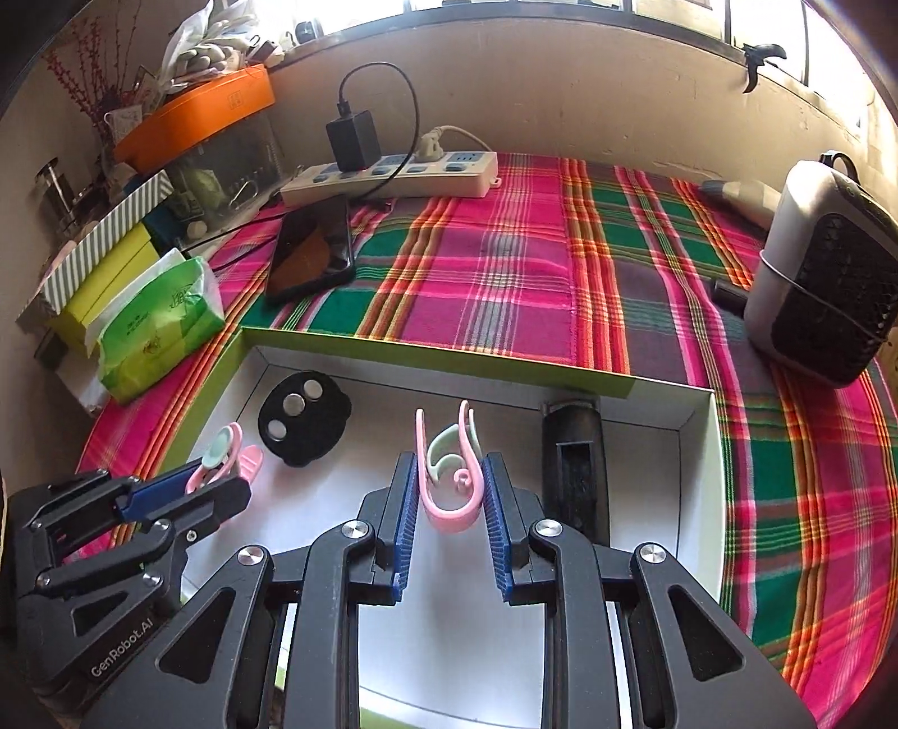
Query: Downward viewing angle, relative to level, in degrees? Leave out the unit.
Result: 52
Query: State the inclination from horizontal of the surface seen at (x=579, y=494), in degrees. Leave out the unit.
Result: 8
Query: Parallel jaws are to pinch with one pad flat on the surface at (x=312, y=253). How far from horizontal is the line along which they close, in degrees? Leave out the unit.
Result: 89
